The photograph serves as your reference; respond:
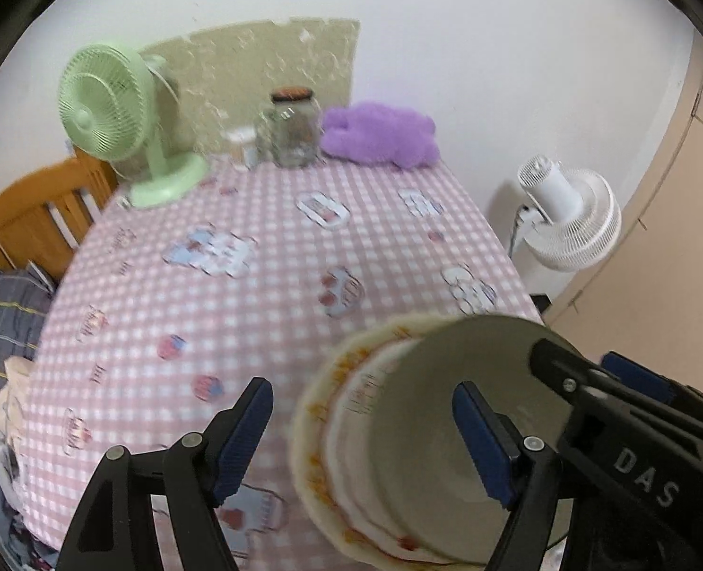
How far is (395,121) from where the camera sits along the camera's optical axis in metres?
0.468

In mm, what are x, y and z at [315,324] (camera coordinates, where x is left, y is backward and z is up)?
(37, -294, -40)

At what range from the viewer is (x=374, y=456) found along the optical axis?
0.343ft

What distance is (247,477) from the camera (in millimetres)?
192

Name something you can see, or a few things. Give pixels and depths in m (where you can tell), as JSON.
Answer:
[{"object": "wooden chair", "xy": [32, 211]}, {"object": "pink checked table", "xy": [245, 306], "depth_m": 0.301}, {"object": "purple plush", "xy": [382, 136], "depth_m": 0.476}, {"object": "glass jar", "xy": [292, 126]}, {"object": "cream flowered plate", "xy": [318, 429], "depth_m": 0.183}, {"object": "green desk fan", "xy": [117, 117]}]

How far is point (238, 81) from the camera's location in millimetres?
427

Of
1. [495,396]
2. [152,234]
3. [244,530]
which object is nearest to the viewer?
[495,396]

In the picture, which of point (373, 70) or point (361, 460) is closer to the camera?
point (361, 460)

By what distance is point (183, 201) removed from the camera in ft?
1.384

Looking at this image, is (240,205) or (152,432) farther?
(240,205)

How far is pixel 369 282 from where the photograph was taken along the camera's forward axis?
33.5 centimetres

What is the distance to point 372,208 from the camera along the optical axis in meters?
0.426

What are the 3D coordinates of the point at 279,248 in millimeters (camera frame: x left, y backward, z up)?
(91, -359, 47)

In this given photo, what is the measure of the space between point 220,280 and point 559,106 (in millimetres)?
844

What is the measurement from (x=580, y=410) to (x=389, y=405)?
82mm

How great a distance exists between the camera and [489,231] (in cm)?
42.2

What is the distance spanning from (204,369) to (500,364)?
25.5 cm

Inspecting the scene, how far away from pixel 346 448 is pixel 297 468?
0.037 m
